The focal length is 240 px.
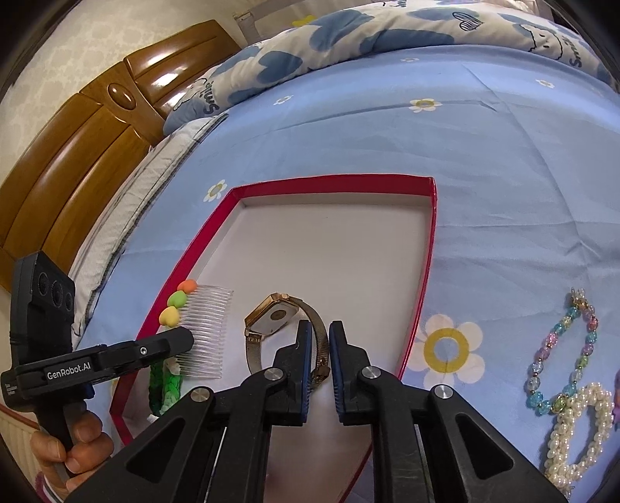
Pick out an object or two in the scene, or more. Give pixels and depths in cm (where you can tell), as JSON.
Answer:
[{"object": "gold watch", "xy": [279, 321], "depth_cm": 14.4}, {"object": "wooden headboard", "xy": [78, 128]}, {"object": "pearl bracelet", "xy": [577, 430]}, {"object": "red-rimmed white tray", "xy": [427, 247]}, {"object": "green braided band", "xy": [167, 382]}, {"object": "pastel bead bracelet", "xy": [561, 348]}]

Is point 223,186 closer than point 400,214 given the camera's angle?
No

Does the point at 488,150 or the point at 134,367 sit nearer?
the point at 134,367

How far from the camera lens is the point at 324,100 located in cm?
35.2

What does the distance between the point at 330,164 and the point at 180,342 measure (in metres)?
0.216

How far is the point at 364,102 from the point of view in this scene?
0.293 metres

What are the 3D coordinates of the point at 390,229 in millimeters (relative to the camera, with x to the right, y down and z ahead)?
(53, -26, 163)

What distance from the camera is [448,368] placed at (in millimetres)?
101

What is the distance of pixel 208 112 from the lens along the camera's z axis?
630 millimetres

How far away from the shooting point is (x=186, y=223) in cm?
30.2

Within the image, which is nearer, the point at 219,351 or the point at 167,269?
the point at 219,351

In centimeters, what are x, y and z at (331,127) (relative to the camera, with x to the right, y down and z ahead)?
(2.2, -18.6, 28.2)

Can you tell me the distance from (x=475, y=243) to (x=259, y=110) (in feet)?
1.802

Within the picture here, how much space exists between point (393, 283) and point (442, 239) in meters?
0.047

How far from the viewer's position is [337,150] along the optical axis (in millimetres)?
245

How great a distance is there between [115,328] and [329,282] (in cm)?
32.4

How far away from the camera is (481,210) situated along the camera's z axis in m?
0.139

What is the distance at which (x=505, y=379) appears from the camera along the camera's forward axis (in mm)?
83
